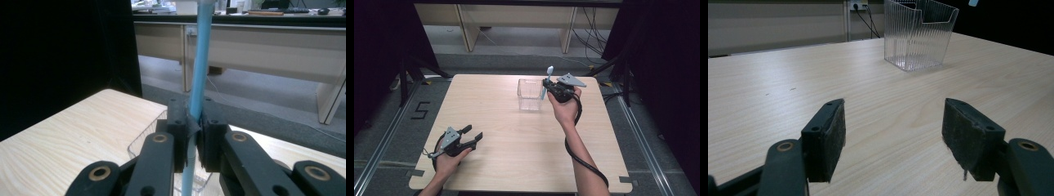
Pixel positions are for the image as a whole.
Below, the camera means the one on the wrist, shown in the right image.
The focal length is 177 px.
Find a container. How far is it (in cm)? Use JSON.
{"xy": [918, 32], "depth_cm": 28.8}
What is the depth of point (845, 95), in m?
0.243
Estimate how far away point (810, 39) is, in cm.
135.8
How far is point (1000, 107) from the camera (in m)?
0.241
